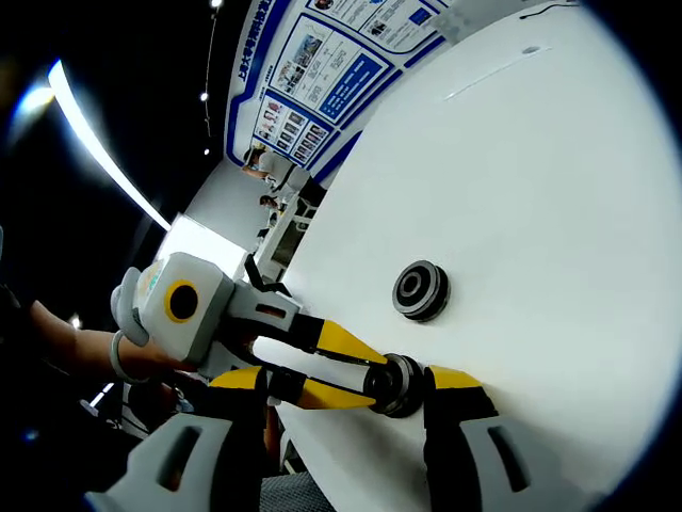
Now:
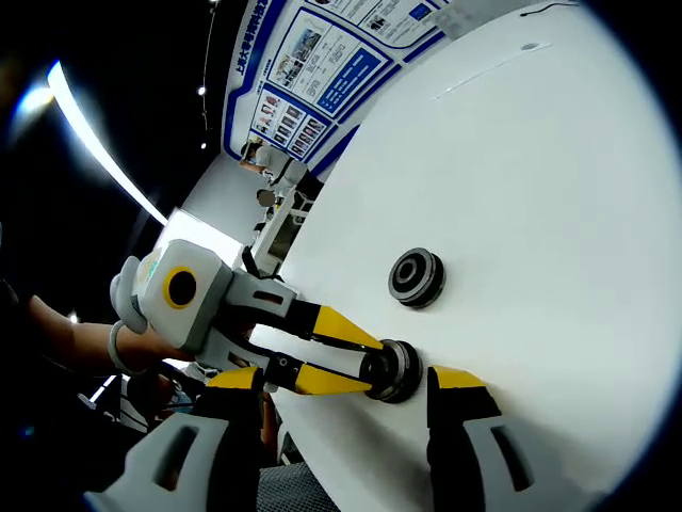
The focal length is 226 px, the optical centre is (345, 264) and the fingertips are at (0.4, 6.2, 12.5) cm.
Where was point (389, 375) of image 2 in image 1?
[393, 390]
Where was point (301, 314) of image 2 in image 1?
[304, 328]
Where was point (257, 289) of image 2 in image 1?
[259, 302]
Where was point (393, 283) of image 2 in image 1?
[397, 296]
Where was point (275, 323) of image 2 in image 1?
[278, 336]
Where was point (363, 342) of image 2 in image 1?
[367, 357]
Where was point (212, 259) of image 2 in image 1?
[214, 272]
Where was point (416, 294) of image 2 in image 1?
[420, 308]
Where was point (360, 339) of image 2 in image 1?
[364, 354]
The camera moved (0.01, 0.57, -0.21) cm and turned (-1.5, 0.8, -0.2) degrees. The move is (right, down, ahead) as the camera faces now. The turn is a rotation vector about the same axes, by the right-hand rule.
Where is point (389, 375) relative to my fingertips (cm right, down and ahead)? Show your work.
Same point in image 1: (393, 390)
Lens distortion: too large to triangulate
Depth by eye ≈ 12.3 cm
Right of the camera ≈ 2.6 cm
Down from the camera ≈ 6.7 cm
From the fingertips = (right, down, depth) − fingertips = (2.6, 6.7, 12.3) − (0.4, 6.2, 12.5) = (2.2, 0.5, -0.2) cm
Would the fingertips close on that exact spot? maybe
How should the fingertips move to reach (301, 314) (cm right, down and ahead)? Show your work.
Same point in image 1: (304, 328)
Lens distortion: small
With the camera's turn undone = (304, 328) rotated by (1.5, -0.8, 0.2) degrees = (301, 322)
Shift in y = 322 − 314 = 8 px, too small to triangulate
Depth by eye ≈ 14.6 cm
Right of the camera = (x − centre x) × depth ÷ focal length = (301 − 345) × 14.6 ÷ 226 = -2.8 cm
Down from the camera = (y − centre y) × depth ÷ focal length = (314 − 264) × 14.6 ÷ 226 = 3.2 cm
From the fingertips = (right, down, depth) − fingertips = (-2.8, 3.2, 14.6) − (0.4, 6.2, 12.5) = (-3.2, -3.0, 2.1) cm
Would the fingertips close on that exact spot? no
